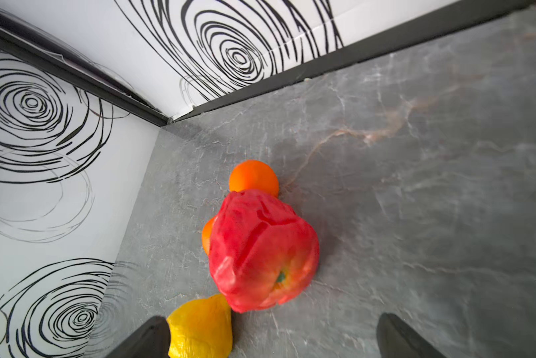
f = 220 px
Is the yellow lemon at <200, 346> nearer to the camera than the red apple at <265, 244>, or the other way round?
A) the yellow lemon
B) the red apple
B)
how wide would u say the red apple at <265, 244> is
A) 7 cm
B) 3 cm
A)
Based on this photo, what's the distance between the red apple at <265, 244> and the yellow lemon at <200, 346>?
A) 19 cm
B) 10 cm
B)
